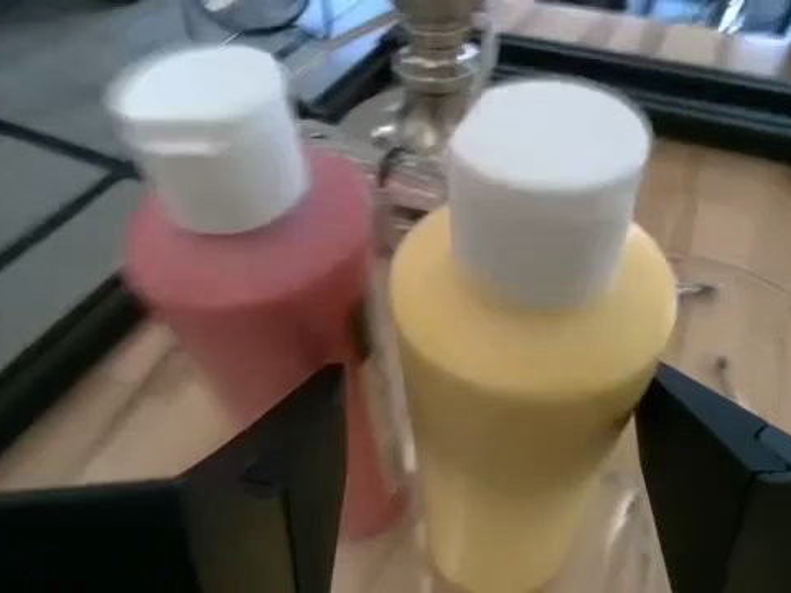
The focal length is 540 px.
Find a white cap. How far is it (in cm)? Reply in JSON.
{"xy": [200, 99], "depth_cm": 8.2}
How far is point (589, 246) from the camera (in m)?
0.068
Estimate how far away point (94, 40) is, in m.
2.442
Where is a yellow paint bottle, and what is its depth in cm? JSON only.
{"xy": [533, 287], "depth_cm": 7.4}
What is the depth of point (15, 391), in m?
0.227
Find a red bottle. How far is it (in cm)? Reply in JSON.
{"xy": [248, 256], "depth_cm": 9.4}
